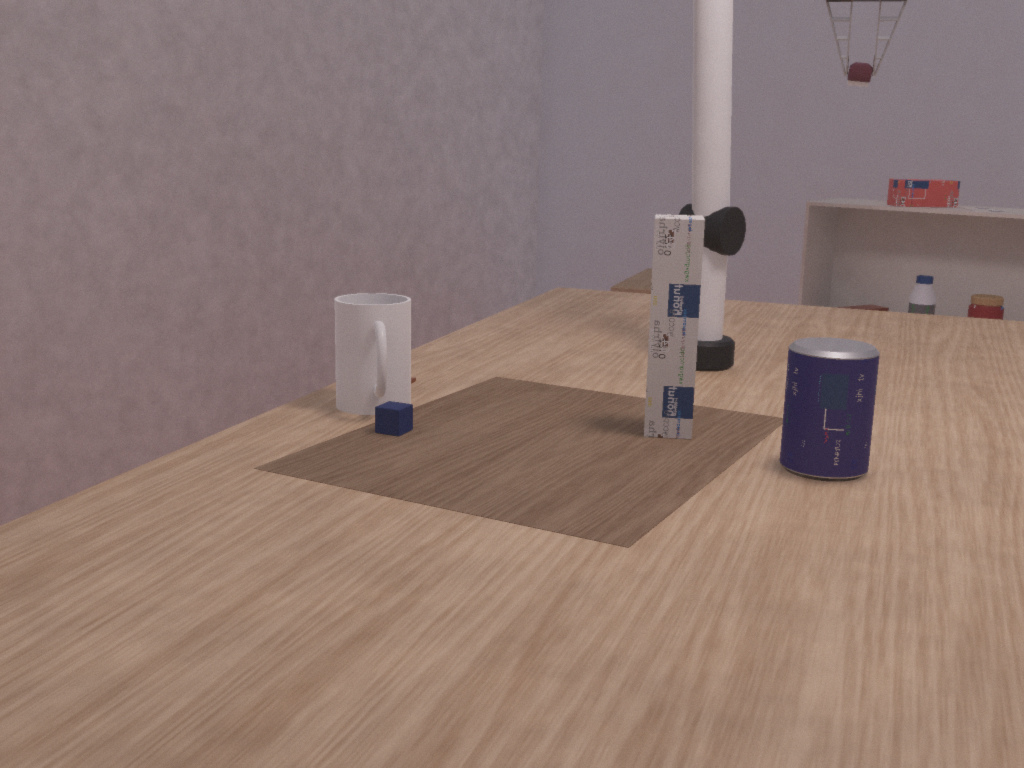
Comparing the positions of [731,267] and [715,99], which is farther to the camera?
[731,267]

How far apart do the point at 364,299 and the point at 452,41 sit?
3.51 m

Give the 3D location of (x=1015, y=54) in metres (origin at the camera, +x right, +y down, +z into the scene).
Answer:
(1.722, -1.127, 3.859)

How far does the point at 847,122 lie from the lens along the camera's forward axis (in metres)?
4.23

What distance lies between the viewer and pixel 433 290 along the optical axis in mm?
4577

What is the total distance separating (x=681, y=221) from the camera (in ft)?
3.32

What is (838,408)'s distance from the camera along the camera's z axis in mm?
924

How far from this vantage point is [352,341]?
3.626 feet

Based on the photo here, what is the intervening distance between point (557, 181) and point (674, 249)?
4.07m

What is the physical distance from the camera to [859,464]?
37.06 inches

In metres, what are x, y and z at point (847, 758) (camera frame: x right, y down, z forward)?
(0.158, 0.176, 0.530)

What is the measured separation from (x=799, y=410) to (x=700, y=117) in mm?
479

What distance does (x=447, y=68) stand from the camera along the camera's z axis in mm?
4440

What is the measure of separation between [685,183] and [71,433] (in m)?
2.61

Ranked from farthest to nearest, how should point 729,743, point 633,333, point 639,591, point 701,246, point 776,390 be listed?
point 633,333 > point 776,390 > point 701,246 > point 639,591 > point 729,743

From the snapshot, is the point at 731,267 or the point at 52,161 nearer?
the point at 52,161

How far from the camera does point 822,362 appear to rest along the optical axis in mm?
920
